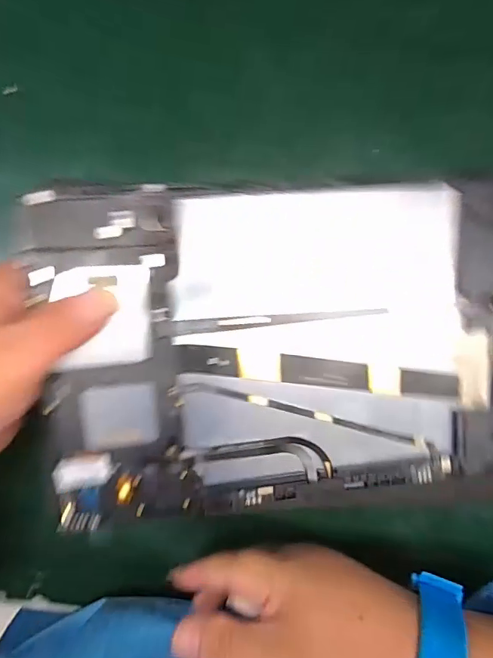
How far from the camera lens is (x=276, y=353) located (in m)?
0.217

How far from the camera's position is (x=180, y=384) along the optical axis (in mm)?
206

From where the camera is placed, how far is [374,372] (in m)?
0.224

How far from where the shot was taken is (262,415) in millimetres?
216

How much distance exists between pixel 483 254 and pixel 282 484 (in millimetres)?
148

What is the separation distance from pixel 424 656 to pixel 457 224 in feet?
0.624

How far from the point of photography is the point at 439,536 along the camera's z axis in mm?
268

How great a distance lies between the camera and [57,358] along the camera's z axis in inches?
7.49

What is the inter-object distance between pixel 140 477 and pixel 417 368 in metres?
0.146

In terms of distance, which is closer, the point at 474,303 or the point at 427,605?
the point at 427,605

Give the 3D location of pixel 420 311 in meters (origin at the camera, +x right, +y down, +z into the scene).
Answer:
(0.085, -0.007, 0.227)

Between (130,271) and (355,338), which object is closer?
(130,271)

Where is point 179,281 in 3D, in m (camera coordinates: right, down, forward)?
(-0.030, -0.020, 0.203)

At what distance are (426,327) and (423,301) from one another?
1.3 cm

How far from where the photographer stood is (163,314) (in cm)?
20.3

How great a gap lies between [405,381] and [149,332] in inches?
5.06

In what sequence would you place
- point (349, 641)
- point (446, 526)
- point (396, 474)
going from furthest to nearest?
point (446, 526), point (396, 474), point (349, 641)

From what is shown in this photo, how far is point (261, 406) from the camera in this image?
0.216 m

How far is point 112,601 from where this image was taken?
0.239m

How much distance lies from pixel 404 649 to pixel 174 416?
0.136 meters

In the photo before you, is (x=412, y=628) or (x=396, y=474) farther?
(x=396, y=474)

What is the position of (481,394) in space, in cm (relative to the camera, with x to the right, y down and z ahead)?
(11.9, 3.5, 23.4)

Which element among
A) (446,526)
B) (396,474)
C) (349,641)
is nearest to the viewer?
(349,641)
